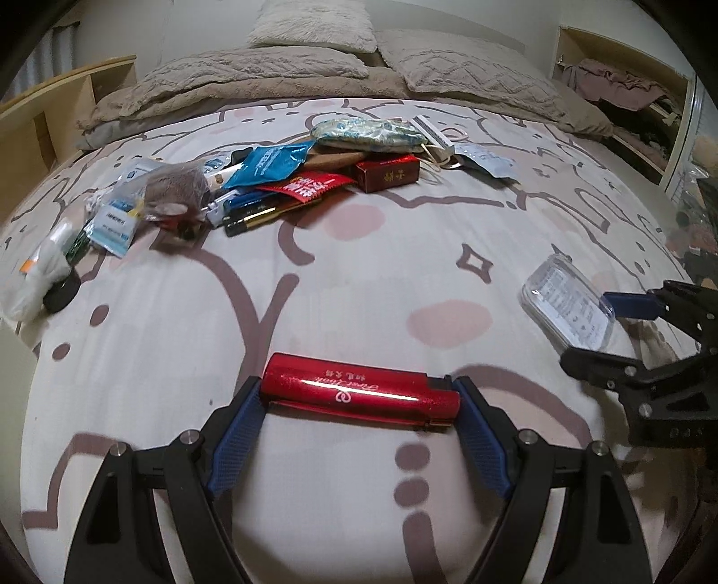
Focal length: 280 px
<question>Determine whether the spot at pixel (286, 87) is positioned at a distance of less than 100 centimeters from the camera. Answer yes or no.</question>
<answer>Yes</answer>
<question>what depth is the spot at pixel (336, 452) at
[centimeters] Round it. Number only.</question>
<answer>9</answer>
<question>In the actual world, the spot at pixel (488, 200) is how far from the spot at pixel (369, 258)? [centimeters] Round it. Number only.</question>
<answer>15</answer>
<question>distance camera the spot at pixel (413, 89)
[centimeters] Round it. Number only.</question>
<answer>55</answer>
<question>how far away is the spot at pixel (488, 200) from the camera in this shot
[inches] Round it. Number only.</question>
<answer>9</answer>
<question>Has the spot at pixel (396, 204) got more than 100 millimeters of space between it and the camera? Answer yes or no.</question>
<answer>Yes</answer>
